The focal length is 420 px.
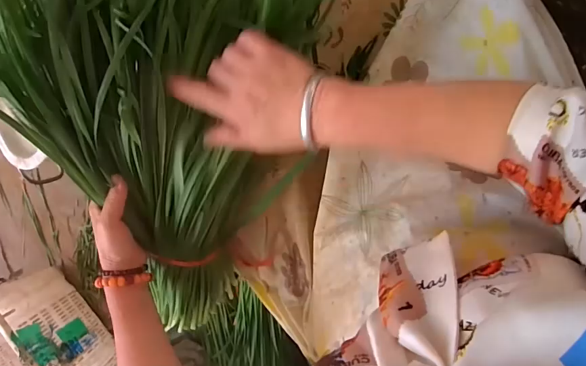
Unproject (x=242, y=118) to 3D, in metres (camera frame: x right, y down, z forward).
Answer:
(-0.039, -0.050, 0.322)

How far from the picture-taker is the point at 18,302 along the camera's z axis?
0.86m

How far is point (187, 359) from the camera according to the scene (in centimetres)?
102.5

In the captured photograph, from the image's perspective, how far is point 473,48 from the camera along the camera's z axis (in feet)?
1.16

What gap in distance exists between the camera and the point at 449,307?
0.22 m

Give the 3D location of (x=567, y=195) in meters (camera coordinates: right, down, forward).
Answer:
(0.168, 0.010, 0.212)

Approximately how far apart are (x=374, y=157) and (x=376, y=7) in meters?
0.16

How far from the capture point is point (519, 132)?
0.24 metres

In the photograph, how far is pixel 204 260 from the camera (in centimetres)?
44.0

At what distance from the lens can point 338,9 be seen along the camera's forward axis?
0.41 m

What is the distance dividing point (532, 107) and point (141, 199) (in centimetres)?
34.3

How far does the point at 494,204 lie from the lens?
0.32 m

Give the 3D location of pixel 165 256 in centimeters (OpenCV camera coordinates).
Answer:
(-13.2, 7.8, 41.9)

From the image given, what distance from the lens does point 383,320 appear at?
23.9cm

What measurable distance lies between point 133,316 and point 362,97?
29.4 cm

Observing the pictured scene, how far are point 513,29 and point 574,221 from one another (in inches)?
7.89
